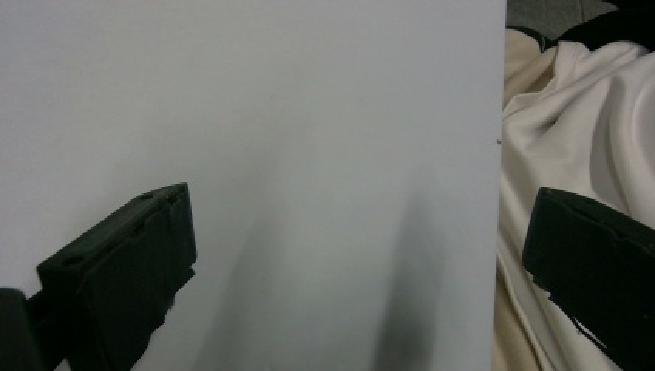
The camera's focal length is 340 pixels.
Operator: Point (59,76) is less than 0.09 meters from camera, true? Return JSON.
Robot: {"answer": false}
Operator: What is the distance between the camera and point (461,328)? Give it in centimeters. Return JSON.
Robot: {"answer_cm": 12.3}
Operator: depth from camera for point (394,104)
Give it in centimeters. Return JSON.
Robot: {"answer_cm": 16.4}
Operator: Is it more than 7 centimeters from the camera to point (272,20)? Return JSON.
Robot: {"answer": true}
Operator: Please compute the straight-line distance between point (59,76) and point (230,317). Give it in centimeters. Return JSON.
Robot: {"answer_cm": 12.3}
